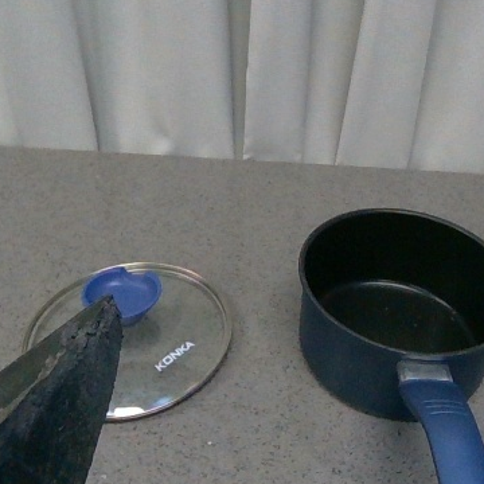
Q1. In order to align with the lid located at column 174, row 350, should the arm translate left or right?
A1. left

Q2. Does the pot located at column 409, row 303 appear on the right-hand side relative to the gripper? Answer yes or no.
A2. yes

Q3. Tool tip moves 20 centimetres along its heading. Still short of the lid located at column 174, row 350 afterwards? Answer yes or no.
A3. yes

Q4. Camera-to-pot range (centimeters)?
A4. 50.5 centimetres

